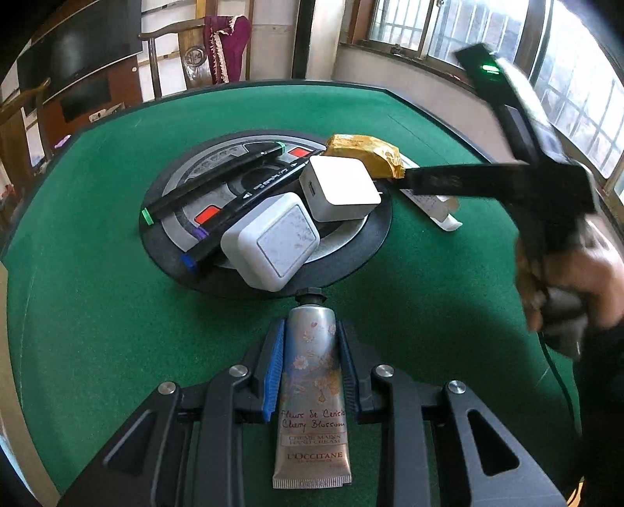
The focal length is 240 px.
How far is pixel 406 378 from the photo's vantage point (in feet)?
0.233

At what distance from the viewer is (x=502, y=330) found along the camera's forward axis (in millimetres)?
141

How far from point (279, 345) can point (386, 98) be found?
2.013 ft

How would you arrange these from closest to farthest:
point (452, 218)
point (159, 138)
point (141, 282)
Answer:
point (141, 282)
point (452, 218)
point (159, 138)

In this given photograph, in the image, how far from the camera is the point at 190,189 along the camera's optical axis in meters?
0.172

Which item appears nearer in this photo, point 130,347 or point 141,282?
point 130,347

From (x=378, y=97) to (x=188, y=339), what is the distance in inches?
23.68

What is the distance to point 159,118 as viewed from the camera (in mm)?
303

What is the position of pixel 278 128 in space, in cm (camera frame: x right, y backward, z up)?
(-4.3, -27.7, 17.4)

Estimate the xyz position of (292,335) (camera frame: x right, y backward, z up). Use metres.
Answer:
(-0.009, -0.109, -0.034)

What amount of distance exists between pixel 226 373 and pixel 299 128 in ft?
0.992

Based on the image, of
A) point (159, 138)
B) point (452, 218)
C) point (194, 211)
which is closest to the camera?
point (194, 211)

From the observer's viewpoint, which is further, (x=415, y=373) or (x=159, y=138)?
(x=159, y=138)

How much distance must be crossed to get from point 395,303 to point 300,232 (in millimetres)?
77

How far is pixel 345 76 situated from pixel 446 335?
2.084m

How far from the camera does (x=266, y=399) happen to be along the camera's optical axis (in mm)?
69

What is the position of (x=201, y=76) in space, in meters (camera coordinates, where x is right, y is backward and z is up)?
(-0.473, -0.721, 0.803)

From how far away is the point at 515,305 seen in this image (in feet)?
0.510

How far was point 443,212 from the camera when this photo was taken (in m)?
0.191

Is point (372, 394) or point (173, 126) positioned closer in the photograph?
point (372, 394)

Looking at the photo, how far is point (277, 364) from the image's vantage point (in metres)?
0.091

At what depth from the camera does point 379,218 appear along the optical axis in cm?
19.3

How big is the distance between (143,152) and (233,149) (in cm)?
13.4
